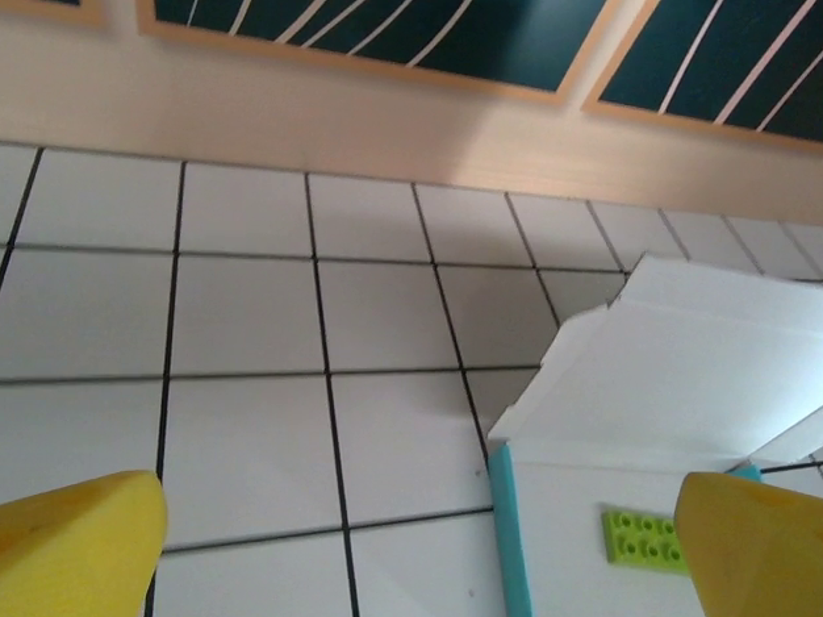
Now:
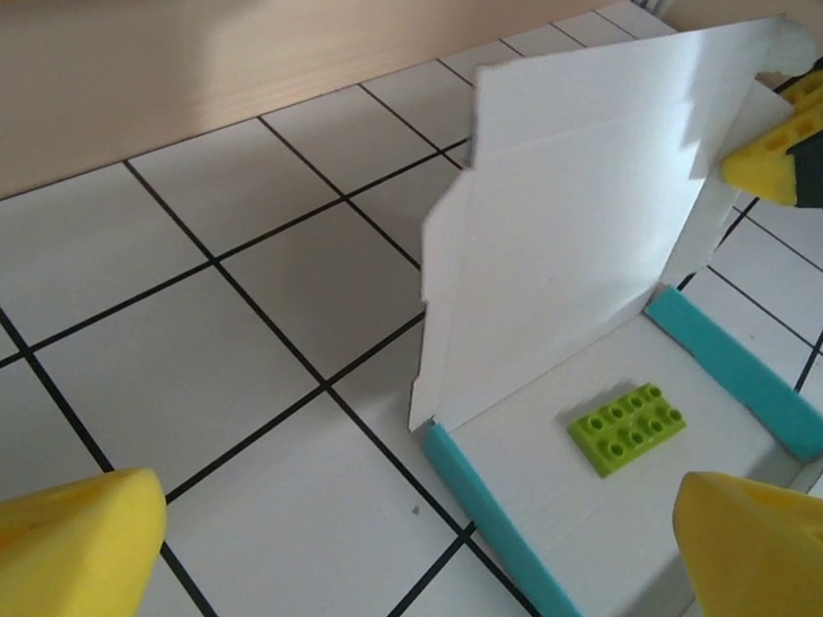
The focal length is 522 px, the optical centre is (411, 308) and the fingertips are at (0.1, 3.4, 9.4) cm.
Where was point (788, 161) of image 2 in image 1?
out of view
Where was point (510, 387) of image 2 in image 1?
[575, 456]
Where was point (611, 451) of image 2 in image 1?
[626, 547]
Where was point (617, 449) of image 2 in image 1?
[631, 548]
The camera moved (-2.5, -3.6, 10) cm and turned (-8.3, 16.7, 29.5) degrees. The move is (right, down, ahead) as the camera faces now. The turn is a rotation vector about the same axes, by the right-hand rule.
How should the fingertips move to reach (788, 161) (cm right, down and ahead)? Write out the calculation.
Match in image 1: out of view, so can't triangulate
Depth by eye ≈ 25.3 cm
Right of the camera ≈ 18.5 cm
Down from the camera ≈ -7.2 cm
Offset = (right, down, depth) − fingertips = (18.5, -7.2, 25.3) − (0.1, 3.4, 9.4) = (18.4, -10.6, 15.9) cm
Would the fingertips close on that exact spot? no
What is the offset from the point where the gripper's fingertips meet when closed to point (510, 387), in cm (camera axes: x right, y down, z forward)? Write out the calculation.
Match in image 1: (575, 456)
Lens distortion: small
With the camera's turn undone = (575, 456) rotated by (8.3, -16.7, -29.5) degrees = (451, 319)
Parallax in y = 319 − 387 = -68 px
Pixels from centre = 319 − 308 = 11 px
Depth = (focal length × move down − pixels from centre × move ahead) / parallax = (522 × (-3.6) − 11 × 10) / (-68) = (-1879.2 − 110) / (-68) = -1989.2 / (-68) = 29.3 cm
Right of the camera = (x − centre x) × depth / focal length = (510 − 411) × 29.3 / 522 = 5.6 cm
Down from the camera = (y − centre y) × depth / focal length = (387 − 308) × 29.3 / 522 = 4.4 cm
Offset = (right, down, depth) − fingertips = (5.6, 4.4, 29.3) − (0.1, 3.4, 9.4) = (5.5, 1.0, 19.9) cm
Would the fingertips close on that exact spot? no
